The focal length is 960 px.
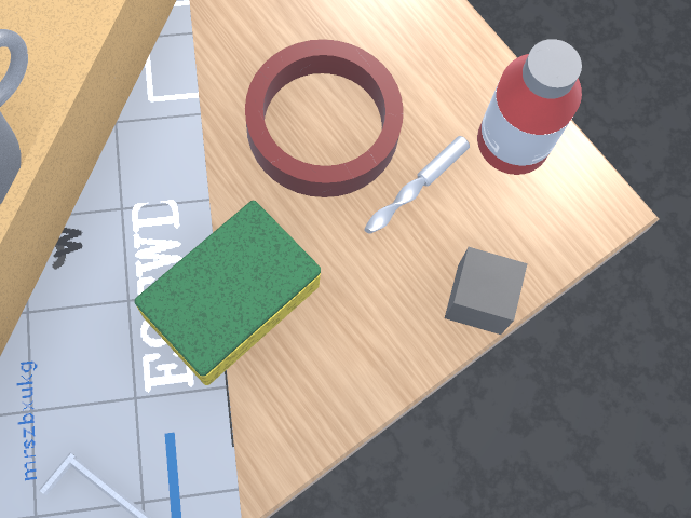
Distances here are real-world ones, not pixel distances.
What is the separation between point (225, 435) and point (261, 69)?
226 millimetres

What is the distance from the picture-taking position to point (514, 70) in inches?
21.55

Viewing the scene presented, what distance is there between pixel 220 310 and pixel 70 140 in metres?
0.129

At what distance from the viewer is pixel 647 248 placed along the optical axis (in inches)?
61.90

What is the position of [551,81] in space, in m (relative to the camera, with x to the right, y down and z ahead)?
(0.112, -0.097, 0.523)

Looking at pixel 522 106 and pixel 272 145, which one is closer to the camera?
pixel 522 106

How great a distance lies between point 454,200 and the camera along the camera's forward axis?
0.607 m

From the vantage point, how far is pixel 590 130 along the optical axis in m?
1.633

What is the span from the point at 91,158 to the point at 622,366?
1.120m

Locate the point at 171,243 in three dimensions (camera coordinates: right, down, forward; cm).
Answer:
(-10.6, -1.0, 58.5)

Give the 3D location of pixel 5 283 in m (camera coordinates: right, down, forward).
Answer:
(-0.187, 0.013, 0.527)

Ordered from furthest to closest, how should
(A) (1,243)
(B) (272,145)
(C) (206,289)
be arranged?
1. (B) (272,145)
2. (C) (206,289)
3. (A) (1,243)

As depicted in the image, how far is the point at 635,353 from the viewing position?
1.517 m

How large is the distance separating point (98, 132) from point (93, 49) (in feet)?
0.200

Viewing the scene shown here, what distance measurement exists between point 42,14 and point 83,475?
0.298m

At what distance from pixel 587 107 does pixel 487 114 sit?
1120 mm

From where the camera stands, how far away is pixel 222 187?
601 mm

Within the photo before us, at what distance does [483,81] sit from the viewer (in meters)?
0.634

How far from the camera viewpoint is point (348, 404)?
0.564m

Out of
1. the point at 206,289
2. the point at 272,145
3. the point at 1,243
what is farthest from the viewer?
the point at 272,145

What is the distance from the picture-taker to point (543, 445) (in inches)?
57.66

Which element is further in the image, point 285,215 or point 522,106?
point 285,215
